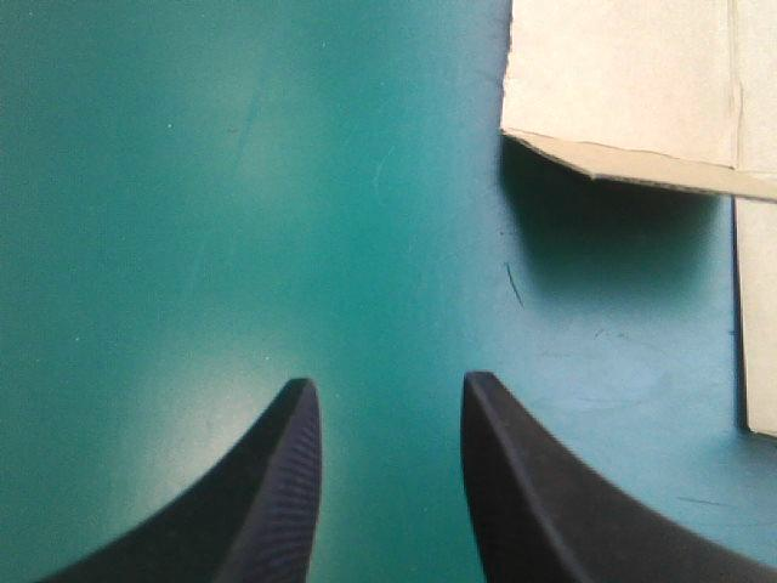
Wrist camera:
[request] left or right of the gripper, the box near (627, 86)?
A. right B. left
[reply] A
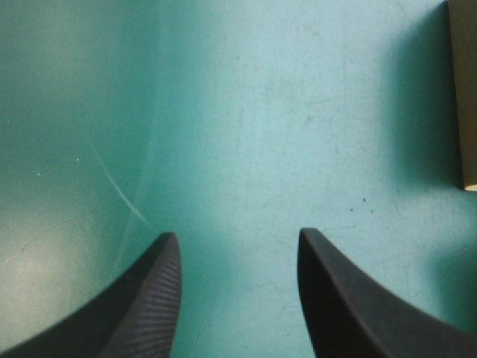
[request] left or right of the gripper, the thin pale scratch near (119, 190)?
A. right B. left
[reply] B
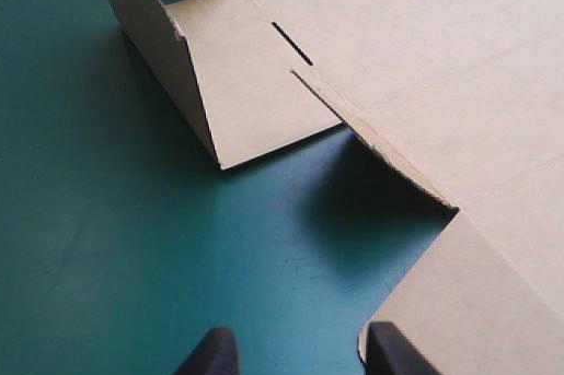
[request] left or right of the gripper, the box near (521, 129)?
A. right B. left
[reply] A
